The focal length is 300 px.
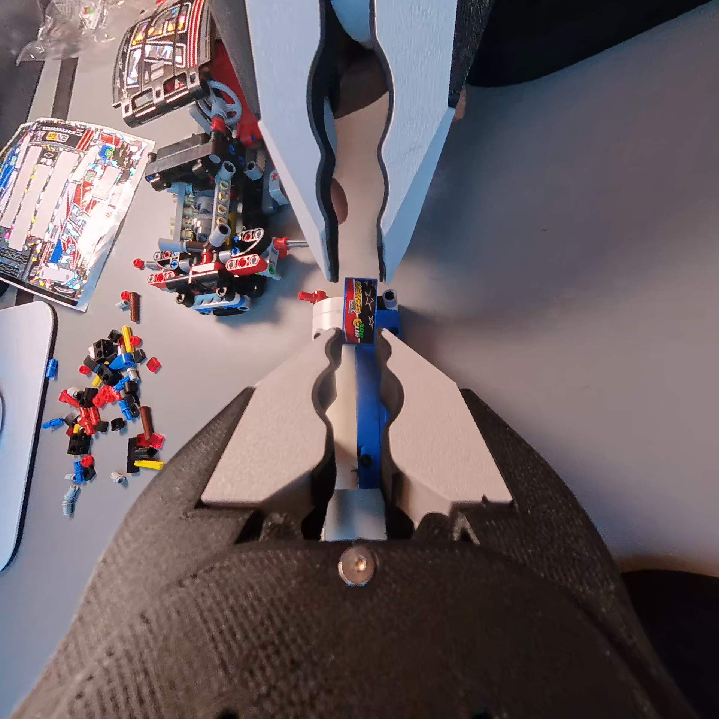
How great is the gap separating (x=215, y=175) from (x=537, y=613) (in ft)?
0.782

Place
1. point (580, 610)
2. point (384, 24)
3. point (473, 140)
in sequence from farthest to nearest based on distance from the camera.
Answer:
point (473, 140) > point (384, 24) > point (580, 610)

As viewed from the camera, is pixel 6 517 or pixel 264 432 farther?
pixel 6 517

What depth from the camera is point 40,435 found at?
250 millimetres

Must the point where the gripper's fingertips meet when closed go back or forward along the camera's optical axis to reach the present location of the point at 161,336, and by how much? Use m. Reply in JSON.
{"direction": "forward", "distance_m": 0.073}

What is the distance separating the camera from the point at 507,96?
16.8cm

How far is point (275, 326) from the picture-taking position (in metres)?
0.194

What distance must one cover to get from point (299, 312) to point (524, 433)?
0.140m

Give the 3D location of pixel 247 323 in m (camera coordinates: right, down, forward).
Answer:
(-0.075, -0.024, 0.202)

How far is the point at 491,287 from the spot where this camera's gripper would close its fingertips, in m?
0.071

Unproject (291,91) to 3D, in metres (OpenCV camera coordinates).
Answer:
(-0.023, -0.093, 0.104)

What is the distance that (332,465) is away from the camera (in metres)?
0.075

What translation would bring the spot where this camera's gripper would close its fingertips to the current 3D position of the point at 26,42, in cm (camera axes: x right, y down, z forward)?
(-38.5, -35.2, 19.6)

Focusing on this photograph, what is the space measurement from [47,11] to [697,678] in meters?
0.702

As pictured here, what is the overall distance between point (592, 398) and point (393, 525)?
0.109 metres

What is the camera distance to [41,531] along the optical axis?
0.757 ft

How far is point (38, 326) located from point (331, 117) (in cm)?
31.5

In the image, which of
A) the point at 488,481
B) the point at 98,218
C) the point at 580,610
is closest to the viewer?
the point at 580,610

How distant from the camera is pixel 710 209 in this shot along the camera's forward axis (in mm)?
130

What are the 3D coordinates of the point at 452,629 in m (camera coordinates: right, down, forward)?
(0.013, 0.039, 0.043)

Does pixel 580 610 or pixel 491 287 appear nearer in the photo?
pixel 580 610

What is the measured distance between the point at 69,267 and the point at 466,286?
1.067 ft

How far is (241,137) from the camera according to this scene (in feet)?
0.630

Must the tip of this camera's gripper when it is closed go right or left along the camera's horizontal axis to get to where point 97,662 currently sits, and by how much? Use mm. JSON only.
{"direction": "left", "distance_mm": 35}

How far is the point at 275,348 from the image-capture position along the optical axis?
0.628 ft

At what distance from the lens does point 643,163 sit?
0.462 ft

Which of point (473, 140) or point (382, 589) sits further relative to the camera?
point (473, 140)
